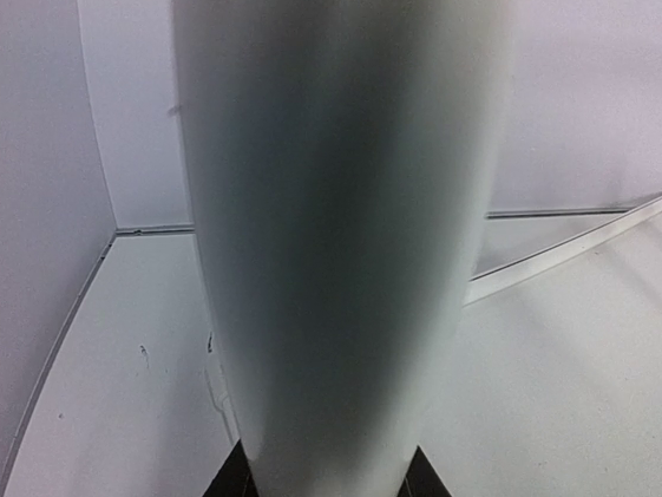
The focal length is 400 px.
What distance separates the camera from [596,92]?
487 mm

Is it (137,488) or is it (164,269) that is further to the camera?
(164,269)

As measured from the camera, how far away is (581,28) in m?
0.429

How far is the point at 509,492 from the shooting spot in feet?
0.739

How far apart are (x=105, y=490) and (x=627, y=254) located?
641mm

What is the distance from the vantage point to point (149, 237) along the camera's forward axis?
483 mm

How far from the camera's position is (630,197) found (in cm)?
61.2

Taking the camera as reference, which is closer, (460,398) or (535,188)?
(460,398)

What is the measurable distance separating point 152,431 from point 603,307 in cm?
45.8

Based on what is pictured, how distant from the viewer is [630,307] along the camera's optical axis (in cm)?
37.3

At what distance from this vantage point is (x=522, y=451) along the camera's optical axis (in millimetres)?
251

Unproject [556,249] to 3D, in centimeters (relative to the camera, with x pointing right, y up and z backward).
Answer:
(27.2, -0.4, -43.5)

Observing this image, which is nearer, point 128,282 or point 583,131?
point 128,282

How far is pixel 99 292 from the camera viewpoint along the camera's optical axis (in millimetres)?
392

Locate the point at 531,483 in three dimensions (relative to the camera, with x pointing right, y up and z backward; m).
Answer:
(0.141, -0.169, -0.229)

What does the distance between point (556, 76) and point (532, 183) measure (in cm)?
17.2

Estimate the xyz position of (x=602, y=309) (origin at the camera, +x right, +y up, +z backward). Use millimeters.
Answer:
(301, -72, -374)

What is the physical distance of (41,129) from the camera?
0.321 m

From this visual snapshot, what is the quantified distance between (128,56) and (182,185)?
18.4 centimetres

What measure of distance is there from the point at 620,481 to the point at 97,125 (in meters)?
0.656

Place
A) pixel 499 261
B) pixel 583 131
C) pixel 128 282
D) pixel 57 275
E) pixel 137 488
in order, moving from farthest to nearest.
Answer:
pixel 583 131 > pixel 499 261 > pixel 128 282 > pixel 57 275 > pixel 137 488

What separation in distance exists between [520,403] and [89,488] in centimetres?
33.5

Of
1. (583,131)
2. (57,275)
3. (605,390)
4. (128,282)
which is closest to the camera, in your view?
(605,390)
